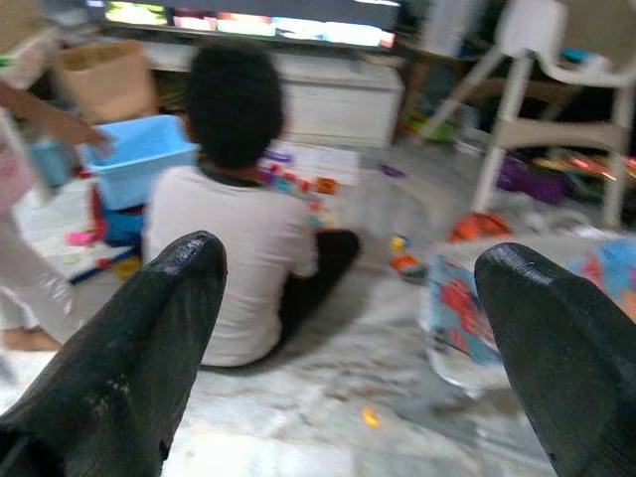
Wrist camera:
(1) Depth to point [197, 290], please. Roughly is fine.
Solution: Roughly 8 centimeters.
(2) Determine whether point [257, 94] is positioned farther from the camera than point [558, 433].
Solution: yes
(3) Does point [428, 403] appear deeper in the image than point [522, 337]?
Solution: yes
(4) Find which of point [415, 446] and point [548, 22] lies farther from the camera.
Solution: Point [548, 22], by depth.
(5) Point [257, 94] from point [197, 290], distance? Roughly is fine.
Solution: roughly 54 centimeters
